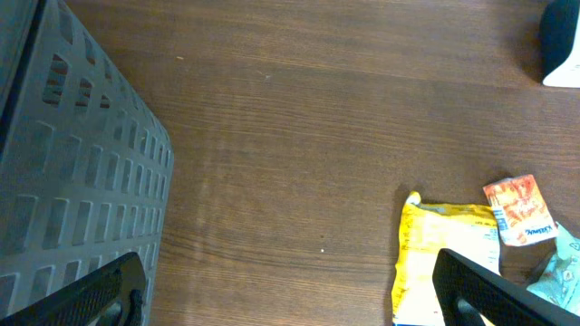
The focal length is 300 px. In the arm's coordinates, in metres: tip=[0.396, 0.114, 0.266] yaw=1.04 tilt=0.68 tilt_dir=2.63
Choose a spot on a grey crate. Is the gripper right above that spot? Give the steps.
Grey crate: at (87, 158)
Spot straight below the gripper: (292, 241)
Error right in the picture ≈ -0.136 m
Error up in the picture ≈ 0.057 m
Picture right, in the arm's axes = (cos(yaw), sin(yaw)) = (cos(1.04), sin(1.04)) = (0.506, 0.862)
Picture up, in the arm's axes = (-sin(yaw), cos(yaw)) = (-0.862, 0.506)
Move = error right * picture right + error up * picture up = -0.136 * (0.506, 0.862) + 0.057 * (-0.862, 0.506) = (-0.118, -0.088) m
Target = tip + move = (0.396, 0.114) + (-0.118, -0.088) = (0.278, 0.026) m
Length of the move = sqrt((-0.118)^2 + (-0.088)^2) = 0.147 m
Lined up (within 0.02 m)? 0.147 >= 0.02, so no
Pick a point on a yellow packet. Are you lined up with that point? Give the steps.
Yellow packet: at (439, 225)
Spot straight below the gripper: (292, 241)
Error right in the picture ≈ 0.173 m
Error up in the picture ≈ 0.019 m
Picture right, in the arm's axes = (cos(yaw), sin(yaw)) = (cos(1.04), sin(1.04)) = (0.506, 0.862)
Picture up, in the arm's axes = (-sin(yaw), cos(yaw)) = (-0.862, 0.506)
Move = error right * picture right + error up * picture up = 0.173 * (0.506, 0.862) + 0.019 * (-0.862, 0.506) = (0.071, 0.159) m
Target = tip + move = (0.396, 0.114) + (0.071, 0.159) = (0.467, 0.273) m
Length of the move = sqrt(0.071^2 + 0.159^2) = 0.174 m
Lined up (within 0.02 m)? 0.174 >= 0.02, so no
